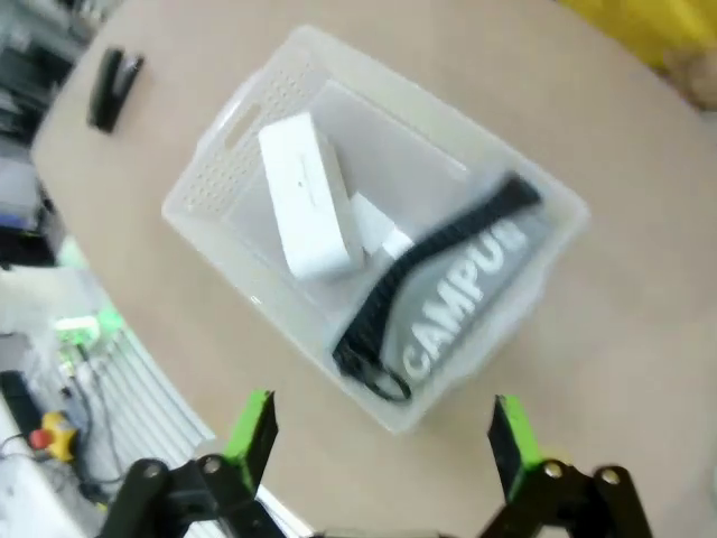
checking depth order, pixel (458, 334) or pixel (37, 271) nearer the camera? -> pixel (458, 334)
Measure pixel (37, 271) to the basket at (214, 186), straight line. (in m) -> about 0.436 meters
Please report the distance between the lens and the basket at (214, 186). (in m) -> about 0.365 meters
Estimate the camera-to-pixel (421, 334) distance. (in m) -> about 0.300 meters
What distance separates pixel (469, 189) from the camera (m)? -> about 0.336 meters
